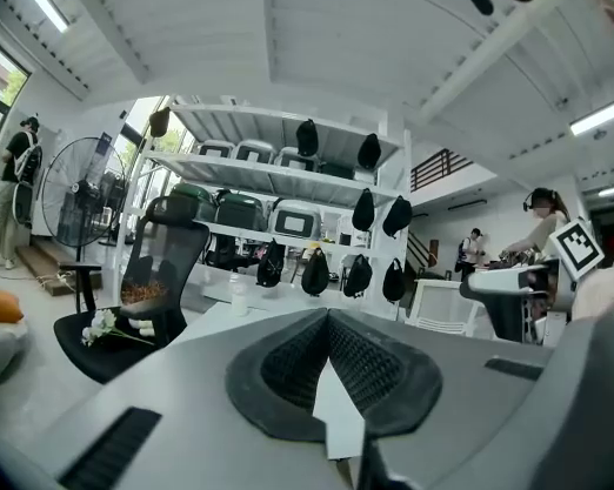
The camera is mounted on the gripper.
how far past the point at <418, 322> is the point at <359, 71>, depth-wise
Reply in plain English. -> Behind the point at <418, 322>, at a greater camera distance, sits the point at <359, 71>, by 0.8ft.
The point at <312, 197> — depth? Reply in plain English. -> The distance between the lens and the point at <312, 197> is 5.0ft.
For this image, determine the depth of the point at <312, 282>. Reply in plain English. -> The depth of the point at <312, 282> is 3.1ft.
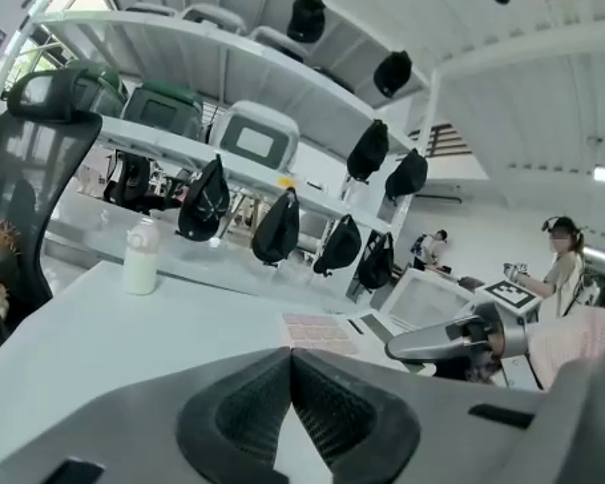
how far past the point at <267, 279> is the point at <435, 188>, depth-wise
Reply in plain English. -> Behind the point at <267, 279>, at a greater camera distance, sits the point at <435, 188>, by 10.7ft.
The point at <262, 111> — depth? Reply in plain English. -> The distance between the lens and the point at <262, 111> is 2.2ft.
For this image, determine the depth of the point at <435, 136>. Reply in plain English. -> The depth of the point at <435, 136> is 12.3ft.
